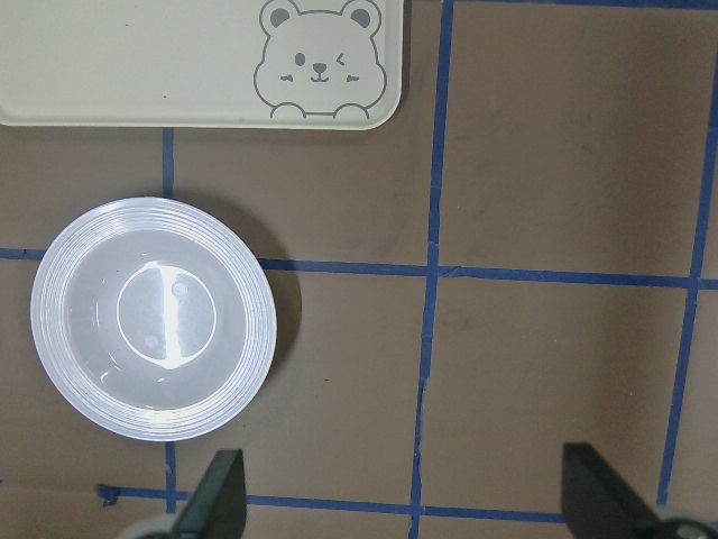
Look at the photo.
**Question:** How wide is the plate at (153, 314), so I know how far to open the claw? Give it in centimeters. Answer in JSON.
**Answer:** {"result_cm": 22}

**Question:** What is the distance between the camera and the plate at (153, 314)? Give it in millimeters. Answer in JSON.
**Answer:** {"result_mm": 491}

